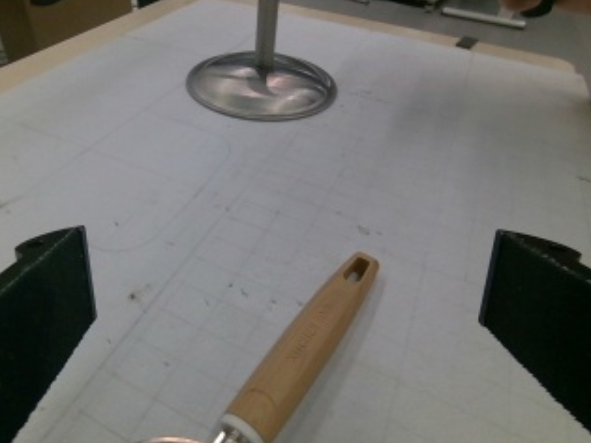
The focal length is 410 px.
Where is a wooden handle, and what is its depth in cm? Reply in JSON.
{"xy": [263, 404], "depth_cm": 15.9}
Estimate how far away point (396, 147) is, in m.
0.335
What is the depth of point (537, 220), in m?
0.278
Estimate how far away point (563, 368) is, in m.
0.069
